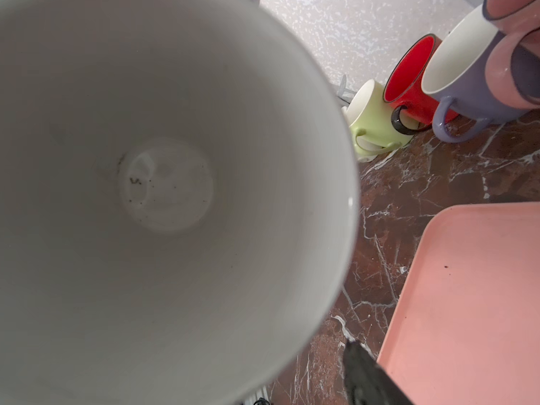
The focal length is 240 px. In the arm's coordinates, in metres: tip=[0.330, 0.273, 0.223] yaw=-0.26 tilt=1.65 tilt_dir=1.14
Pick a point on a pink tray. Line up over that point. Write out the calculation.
Pink tray: pixel (497, 353)
Going straight down, the gripper lands: below the picture
Offset right in the picture ≈ 0.015 m
Offset up in the picture ≈ 0.081 m
Picture right, in the arm's axes = (cos(yaw), sin(yaw)) = (cos(-0.26), sin(-0.26)) = (0.966, -0.257)
Picture up, in the arm's axes = (-sin(yaw), cos(yaw)) = (0.257, 0.966)
Move = offset right × picture right + offset up × picture up = 0.015 × (0.966, -0.257) + 0.081 × (0.257, 0.966) = (0.035, 0.074) m
Goal = tip + move = (0.330, 0.273) + (0.035, 0.074) = (0.365, 0.347) m
Length of the move = √(0.035² + 0.074²) = 0.082 m
Lined up to begin with (within 0.02 m)? 0.082 ≥ 0.02, so no
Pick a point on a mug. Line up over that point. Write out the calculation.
Mug: pixel (454, 83)
Going straight down, the gripper lands: below the picture
Offset right in the picture ≈ 0.202 m
Offset up in the picture ≈ 0.190 m
Picture right, in the arm's axes = (cos(yaw), sin(yaw)) = (cos(-0.26), sin(-0.26)) = (0.966, -0.257)
Picture up, in the arm's axes = (-sin(yaw), cos(yaw)) = (0.257, 0.966)
Move = offset right × picture right + offset up × picture up = 0.202 × (0.966, -0.257) + 0.190 × (0.257, 0.966) = (0.244, 0.132) m
Goal = tip + move = (0.330, 0.273) + (0.244, 0.132) = (0.574, 0.405) m
Length of the move = √(0.244² + 0.132²) = 0.277 m
Lined up to begin with (within 0.02 m)? 0.277 ≥ 0.02, so no
